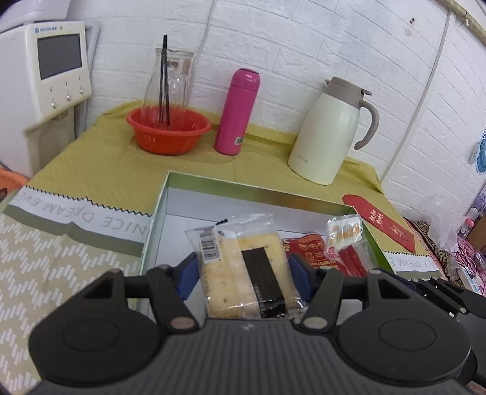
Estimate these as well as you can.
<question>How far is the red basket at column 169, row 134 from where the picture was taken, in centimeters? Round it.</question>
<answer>Roughly 38 cm from the viewpoint.</answer>
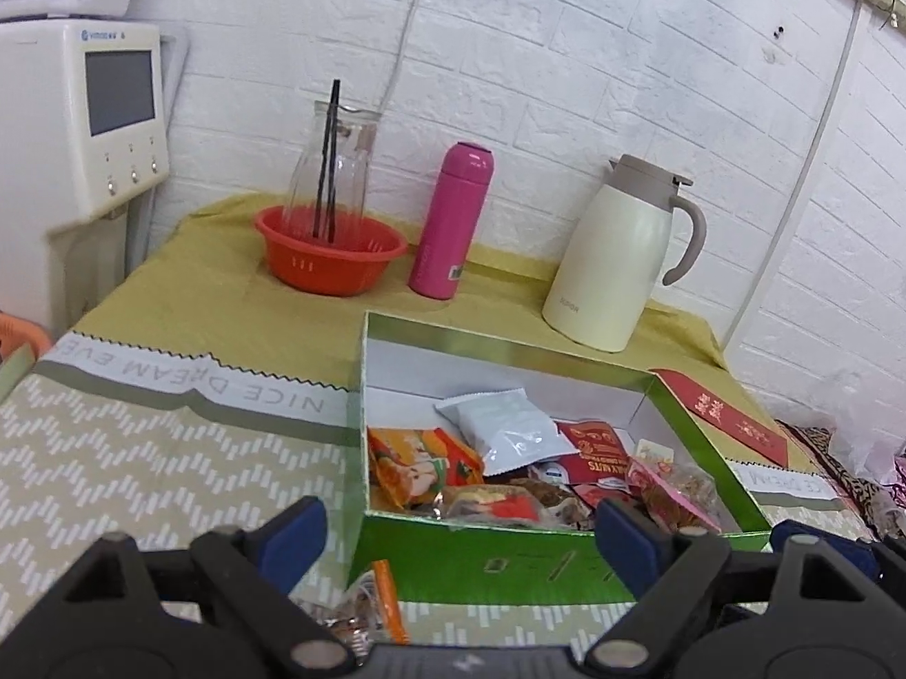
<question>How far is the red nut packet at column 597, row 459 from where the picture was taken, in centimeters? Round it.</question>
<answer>Roughly 42 cm from the viewpoint.</answer>
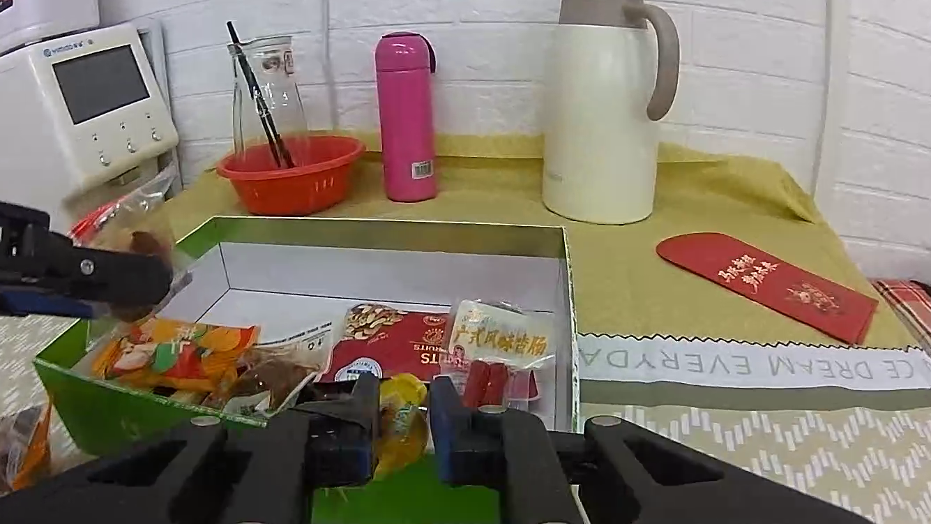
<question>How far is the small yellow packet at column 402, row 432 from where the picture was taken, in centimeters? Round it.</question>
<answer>Roughly 13 cm from the viewpoint.</answer>
